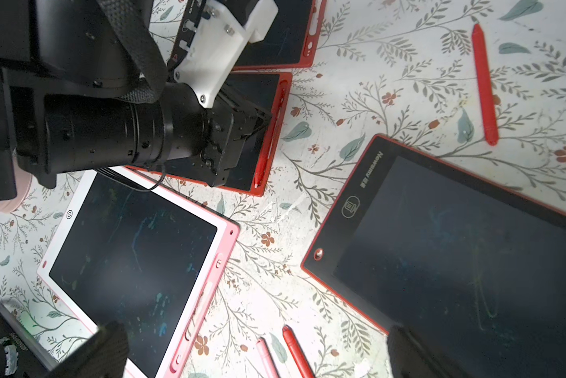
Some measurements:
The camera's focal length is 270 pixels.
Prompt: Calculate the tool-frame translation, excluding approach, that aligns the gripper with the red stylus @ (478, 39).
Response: right 20.1 cm / up 8.7 cm

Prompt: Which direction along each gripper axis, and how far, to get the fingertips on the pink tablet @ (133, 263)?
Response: left 16.0 cm / down 14.3 cm / forward 19.3 cm

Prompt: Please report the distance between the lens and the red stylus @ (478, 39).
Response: around 25.2 cm

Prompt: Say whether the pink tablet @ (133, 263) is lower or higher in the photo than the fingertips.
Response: higher

